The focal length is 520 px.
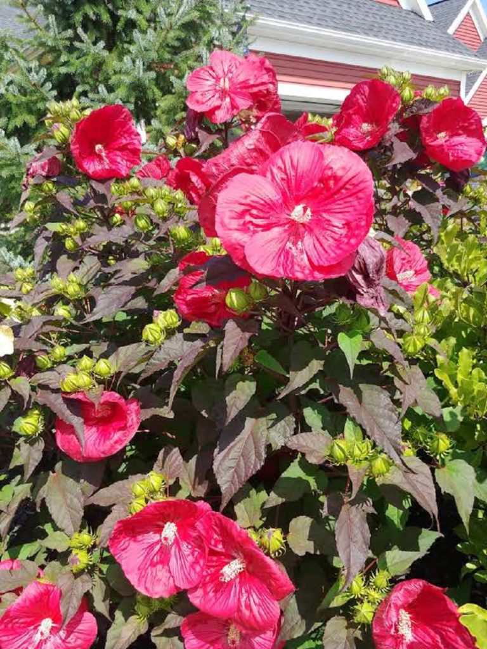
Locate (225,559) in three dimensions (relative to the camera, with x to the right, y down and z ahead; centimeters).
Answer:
(-4, 48, 106)

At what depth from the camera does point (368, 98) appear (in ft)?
4.76

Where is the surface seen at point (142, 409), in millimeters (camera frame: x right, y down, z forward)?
(-248, 209, 1289)

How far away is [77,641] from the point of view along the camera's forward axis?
1.23 m

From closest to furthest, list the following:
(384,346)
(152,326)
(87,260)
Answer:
(384,346)
(152,326)
(87,260)

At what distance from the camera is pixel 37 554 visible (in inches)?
58.3

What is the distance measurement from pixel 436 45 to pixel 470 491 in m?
12.0

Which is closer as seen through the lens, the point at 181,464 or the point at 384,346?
the point at 384,346

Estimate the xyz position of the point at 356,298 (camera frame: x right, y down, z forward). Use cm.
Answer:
(20, -5, 92)

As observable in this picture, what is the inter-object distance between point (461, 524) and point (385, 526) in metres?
0.36

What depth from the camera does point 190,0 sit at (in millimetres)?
3994

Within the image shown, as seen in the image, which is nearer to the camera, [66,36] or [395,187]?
[395,187]

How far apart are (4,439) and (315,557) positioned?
42.2 inches

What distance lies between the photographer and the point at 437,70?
35.8 ft

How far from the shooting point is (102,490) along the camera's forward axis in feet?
4.01

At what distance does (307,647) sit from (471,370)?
831 millimetres

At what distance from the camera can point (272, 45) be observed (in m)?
7.87

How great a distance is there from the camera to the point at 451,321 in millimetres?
1472

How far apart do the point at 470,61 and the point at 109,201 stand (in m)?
11.8

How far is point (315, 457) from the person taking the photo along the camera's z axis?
104 cm

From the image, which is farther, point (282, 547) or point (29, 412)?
point (29, 412)

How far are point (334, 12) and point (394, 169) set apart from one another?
9.53 meters

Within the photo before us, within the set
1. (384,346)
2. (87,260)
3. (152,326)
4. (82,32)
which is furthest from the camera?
(82,32)
